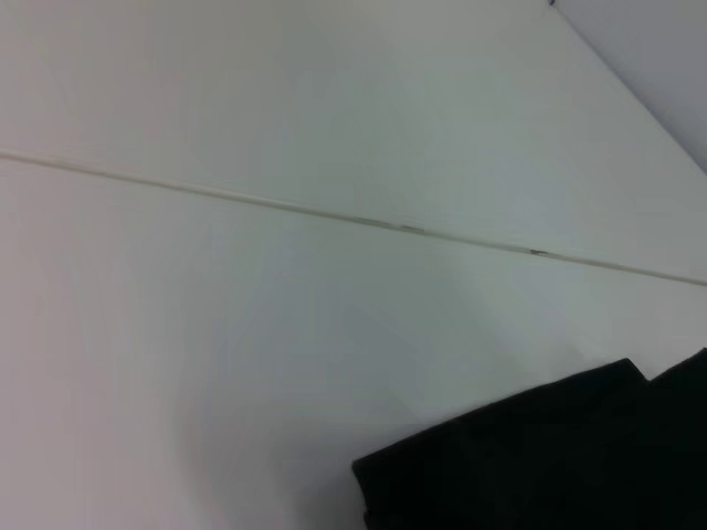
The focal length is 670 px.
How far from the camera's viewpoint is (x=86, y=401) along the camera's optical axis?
201 millimetres

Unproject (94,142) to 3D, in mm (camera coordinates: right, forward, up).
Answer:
(-103, 278, 52)

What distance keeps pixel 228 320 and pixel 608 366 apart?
0.740 feet

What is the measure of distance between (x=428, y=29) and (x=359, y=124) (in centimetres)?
24.7

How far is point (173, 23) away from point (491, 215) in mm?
221

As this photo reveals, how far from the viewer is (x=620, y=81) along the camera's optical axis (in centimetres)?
91.5

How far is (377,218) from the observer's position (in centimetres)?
35.7

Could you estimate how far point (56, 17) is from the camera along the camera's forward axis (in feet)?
1.060

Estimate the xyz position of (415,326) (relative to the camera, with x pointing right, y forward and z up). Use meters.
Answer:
(0.032, 0.311, -0.026)

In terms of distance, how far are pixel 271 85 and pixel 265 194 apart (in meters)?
0.103

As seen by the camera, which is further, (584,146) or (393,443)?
(584,146)

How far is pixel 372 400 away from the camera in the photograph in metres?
0.264

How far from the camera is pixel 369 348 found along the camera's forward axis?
283 mm

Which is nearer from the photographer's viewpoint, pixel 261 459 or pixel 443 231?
pixel 261 459

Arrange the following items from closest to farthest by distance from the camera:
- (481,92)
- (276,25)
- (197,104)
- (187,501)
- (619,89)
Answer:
(187,501), (197,104), (276,25), (481,92), (619,89)

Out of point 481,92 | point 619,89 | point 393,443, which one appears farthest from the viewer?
point 619,89

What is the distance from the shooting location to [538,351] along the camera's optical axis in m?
0.353

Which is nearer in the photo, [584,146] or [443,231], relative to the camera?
[443,231]

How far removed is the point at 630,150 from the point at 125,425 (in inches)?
25.34

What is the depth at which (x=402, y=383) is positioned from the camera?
0.280 m

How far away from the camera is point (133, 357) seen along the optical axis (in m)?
0.219

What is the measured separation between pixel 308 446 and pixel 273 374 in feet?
0.097

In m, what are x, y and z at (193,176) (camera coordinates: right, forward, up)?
(-0.067, 0.298, 0.041)
